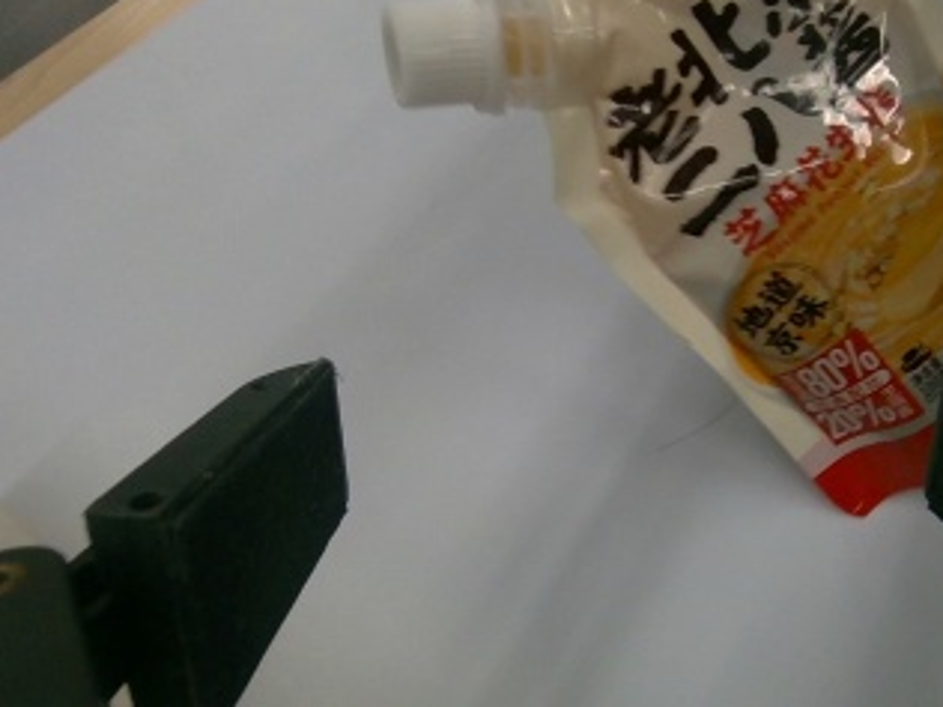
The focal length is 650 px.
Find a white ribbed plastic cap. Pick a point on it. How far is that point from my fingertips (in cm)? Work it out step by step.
Where the fingertips would meet: at (619, 392), depth ≈ 11.4 cm
White ribbed plastic cap: at (443, 40), depth ≈ 11.3 cm
Forward = object depth - fingertip depth = 11.3 - 11.4 = -0.1 cm
Right of the fingertips ≈ -3.1 cm
Down from the fingertips ≈ -6.2 cm
Straight-line distance = √(forward² + right² + down²) = √((-0.1)² + (-3.1)² + (-6.2)²) = 6.9 cm
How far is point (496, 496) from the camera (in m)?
0.189
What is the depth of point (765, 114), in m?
0.136
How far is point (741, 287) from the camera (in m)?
0.146
